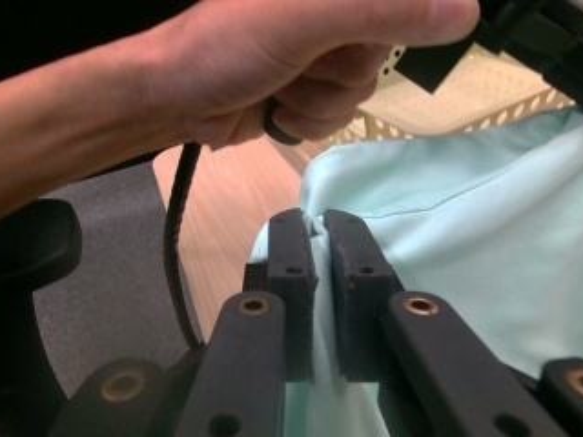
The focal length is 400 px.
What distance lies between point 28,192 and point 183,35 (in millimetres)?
112

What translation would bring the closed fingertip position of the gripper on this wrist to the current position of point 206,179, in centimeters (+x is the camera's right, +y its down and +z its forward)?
(-8.6, -4.4, 26.4)

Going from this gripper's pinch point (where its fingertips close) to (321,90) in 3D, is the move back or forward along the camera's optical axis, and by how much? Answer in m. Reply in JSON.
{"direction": "forward", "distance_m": 0.055}

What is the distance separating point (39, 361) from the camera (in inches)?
13.58

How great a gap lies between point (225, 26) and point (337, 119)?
65 mm

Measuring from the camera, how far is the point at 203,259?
0.297m

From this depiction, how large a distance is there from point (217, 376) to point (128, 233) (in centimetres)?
139.6

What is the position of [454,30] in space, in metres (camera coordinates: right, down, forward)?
(0.046, -0.053, 0.112)

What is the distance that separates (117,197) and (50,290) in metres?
0.423

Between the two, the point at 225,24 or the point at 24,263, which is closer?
the point at 225,24

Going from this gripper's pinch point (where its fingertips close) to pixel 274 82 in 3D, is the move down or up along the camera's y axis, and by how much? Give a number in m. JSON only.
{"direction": "up", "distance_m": 0.058}

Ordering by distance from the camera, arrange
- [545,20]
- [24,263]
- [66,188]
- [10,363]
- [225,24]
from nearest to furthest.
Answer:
[545,20], [225,24], [24,263], [10,363], [66,188]

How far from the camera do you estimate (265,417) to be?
0.153 ft

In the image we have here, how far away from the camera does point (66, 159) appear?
18.0cm

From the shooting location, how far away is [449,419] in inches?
1.91

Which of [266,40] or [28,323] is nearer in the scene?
[266,40]

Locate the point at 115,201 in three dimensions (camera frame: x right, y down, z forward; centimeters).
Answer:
(-66.9, -6.6, 148.0)

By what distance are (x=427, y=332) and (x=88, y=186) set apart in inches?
69.19

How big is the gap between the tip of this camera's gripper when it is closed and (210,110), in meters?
0.085

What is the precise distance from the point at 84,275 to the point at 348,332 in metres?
1.348

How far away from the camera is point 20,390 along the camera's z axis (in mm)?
337

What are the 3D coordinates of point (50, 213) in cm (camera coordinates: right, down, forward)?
(-17.7, -0.3, 28.2)

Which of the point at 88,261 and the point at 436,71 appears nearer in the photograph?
the point at 436,71

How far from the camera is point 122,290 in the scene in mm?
1165

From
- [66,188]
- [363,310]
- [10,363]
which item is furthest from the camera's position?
[66,188]

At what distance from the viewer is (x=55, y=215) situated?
28.2cm

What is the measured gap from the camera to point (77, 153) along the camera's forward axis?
0.180 m
